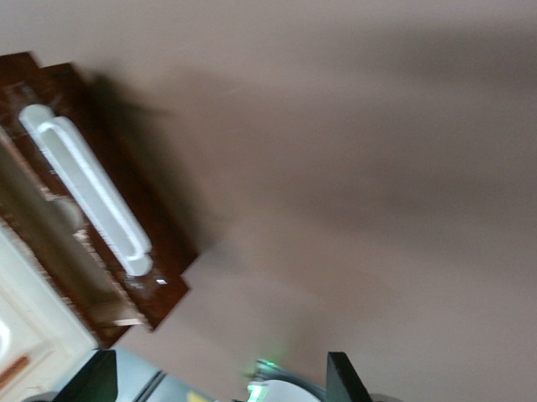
How far must I translate sideways so my jaws align with the white handle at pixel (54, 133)? I need it in cm. Leave out the unit. Count right as positive.
=> -17.9
Vertical offset of the white handle w.r.t. gripper axis, end-effector frame. I need it in cm. Leave out the unit. Use signs: + is up.
=> 11.1
find the forward offset of the white handle from the fingertips along the gripper's pointing direction
I need it in cm. Leave out the unit.
=> 21.4
